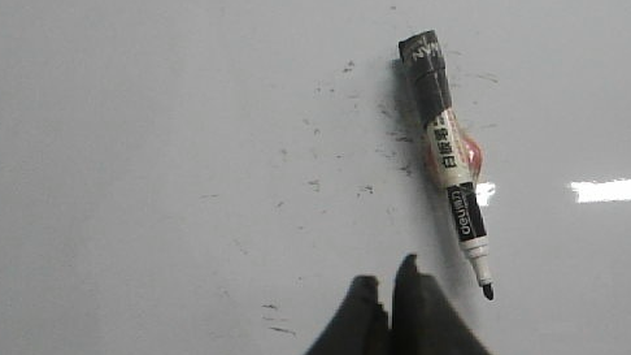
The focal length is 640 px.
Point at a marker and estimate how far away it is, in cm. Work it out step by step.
Position in the image: (455, 155)
Opposite edges: (409, 37), (487, 245)
Size in pixels = sqrt((487 - 409)^2 + (245 - 37)^2) = 222 px
Physical size: about 11.3 cm
Distance from the camera = focal length * physical size / size in pixels = 640 * 11.3 / 222 = 32.6 cm
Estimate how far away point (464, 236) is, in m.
0.316
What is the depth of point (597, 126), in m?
0.347
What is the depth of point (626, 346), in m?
0.337
